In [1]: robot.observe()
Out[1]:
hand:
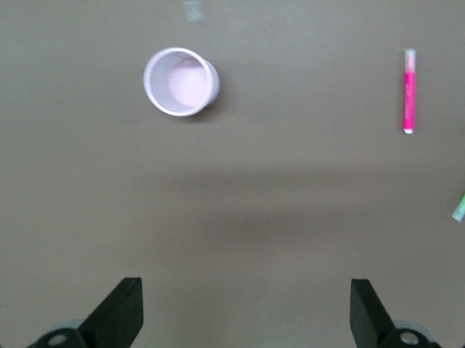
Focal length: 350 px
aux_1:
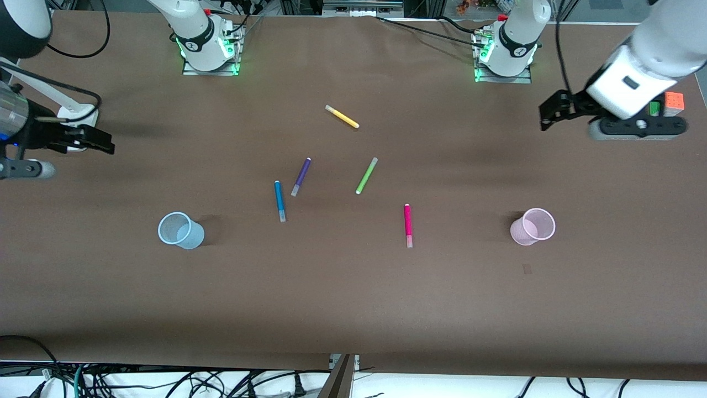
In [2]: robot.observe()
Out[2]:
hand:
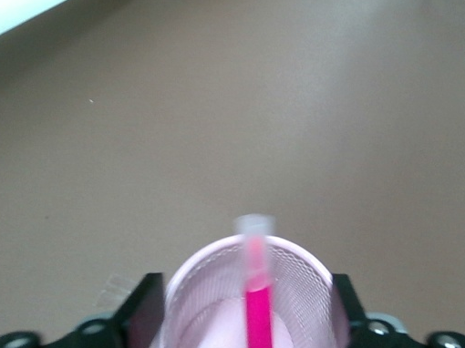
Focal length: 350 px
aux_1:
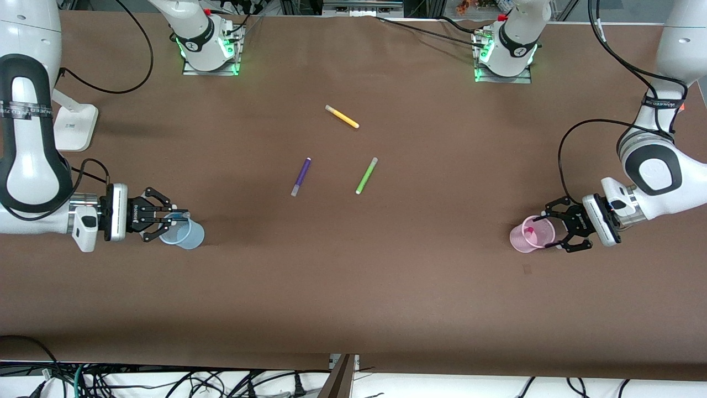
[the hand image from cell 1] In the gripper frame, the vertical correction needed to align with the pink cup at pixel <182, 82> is 13.9 centimeters up.
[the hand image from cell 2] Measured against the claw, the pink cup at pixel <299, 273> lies right.
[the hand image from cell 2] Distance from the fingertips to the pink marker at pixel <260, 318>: 2.0 centimeters.
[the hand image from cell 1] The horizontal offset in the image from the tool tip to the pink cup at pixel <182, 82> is 12.8 centimeters to the left.
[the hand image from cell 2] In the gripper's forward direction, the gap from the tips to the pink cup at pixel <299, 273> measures 3.0 centimeters.
